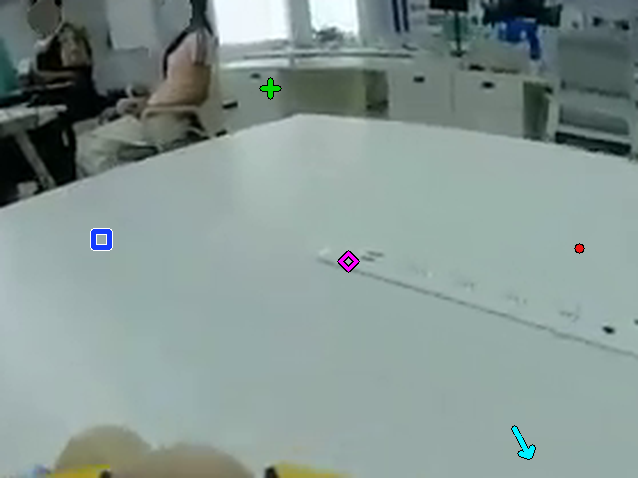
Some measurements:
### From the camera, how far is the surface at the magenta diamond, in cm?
around 39.1 cm

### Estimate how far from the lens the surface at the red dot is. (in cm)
around 40.7 cm

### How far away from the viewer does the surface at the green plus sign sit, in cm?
around 301.3 cm

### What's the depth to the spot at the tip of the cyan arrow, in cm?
around 20.1 cm

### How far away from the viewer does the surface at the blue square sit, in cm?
around 44.9 cm

